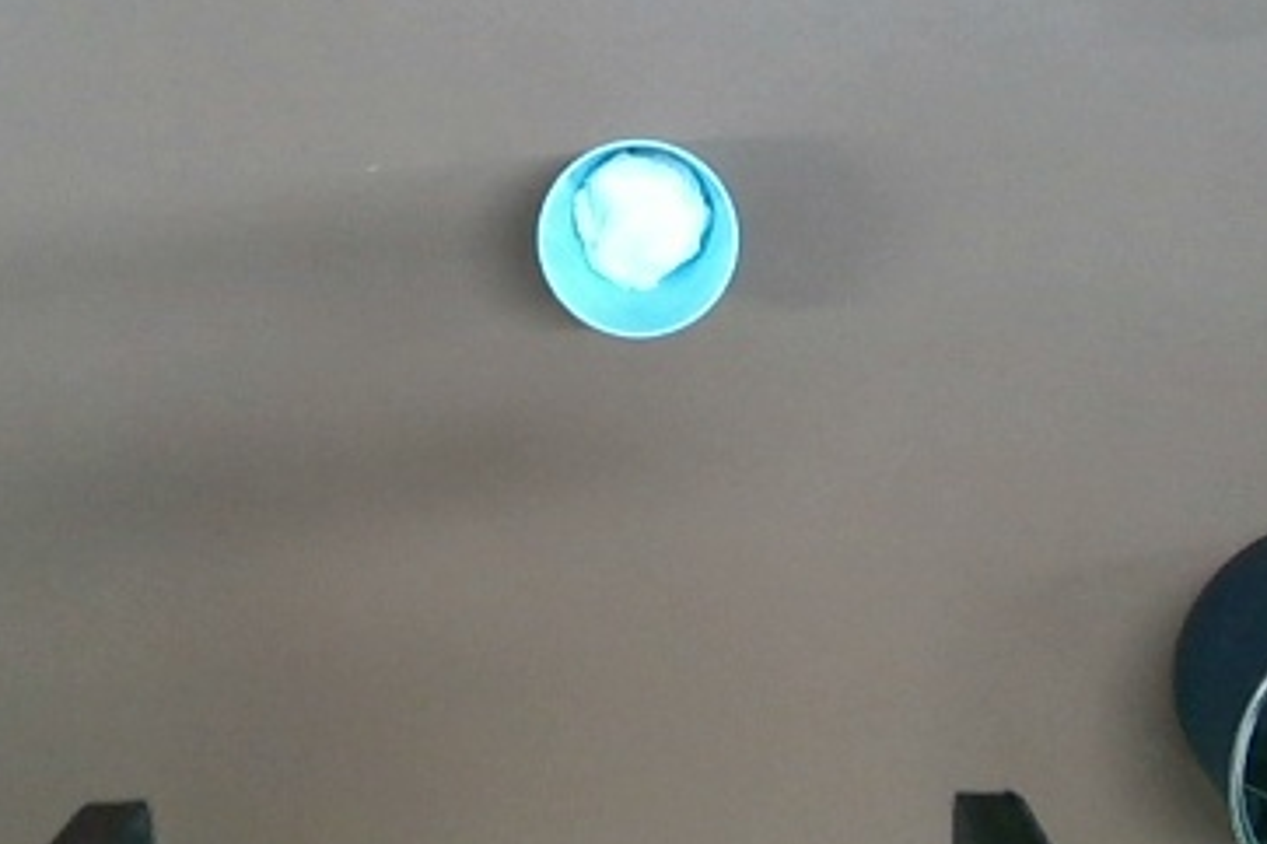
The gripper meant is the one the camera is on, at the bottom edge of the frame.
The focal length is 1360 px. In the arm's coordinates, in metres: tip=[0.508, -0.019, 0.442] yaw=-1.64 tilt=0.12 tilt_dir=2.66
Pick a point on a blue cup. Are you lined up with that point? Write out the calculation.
Blue cup: at (628, 313)
Going straight down, the gripper lands at: (658, 243)
Error right in the image ≈ -0.012 m
Error up in the image ≈ -0.026 m
Image right, in the arm's axes = (cos(yaw), sin(yaw)) = (cos(-1.64), sin(-1.64)) = (-0.069, -0.998)
Image up, in the arm's axes = (-sin(yaw), cos(yaw)) = (0.998, -0.069)
Move = error right × image right + error up × image up = -0.012 × (-0.069, -0.998) + (-0.026) × (0.998, -0.069) = (-0.025, 0.014) m
Goal = tip + move = (0.508, -0.019) + (-0.025, 0.014) = (0.483, -0.005) m
Length of the move = √((-0.025)² + 0.014²) = 0.029 m
Lined up (within 0.02 m)? 0.029 ≥ 0.02, so no
